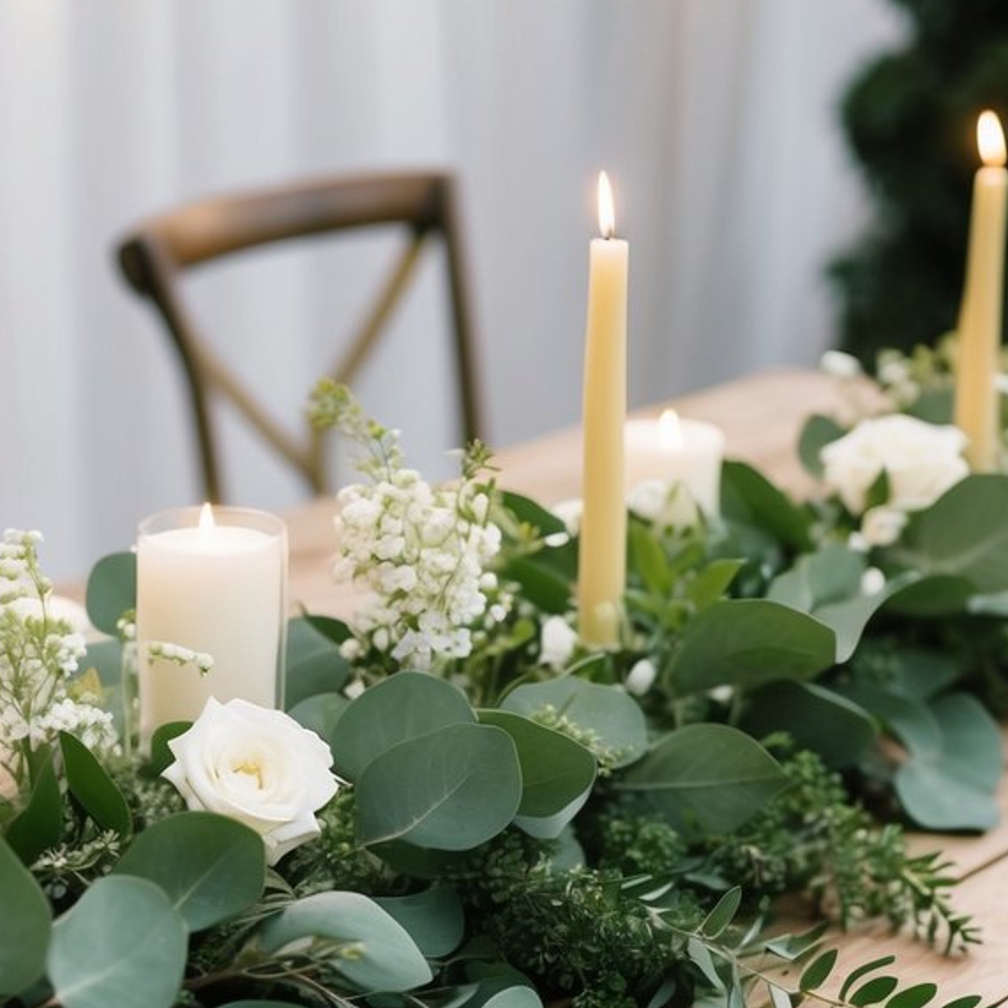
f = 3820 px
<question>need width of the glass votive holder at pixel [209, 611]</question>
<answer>Approximately 7 cm.</answer>
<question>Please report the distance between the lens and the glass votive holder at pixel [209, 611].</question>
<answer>Approximately 187 cm.</answer>
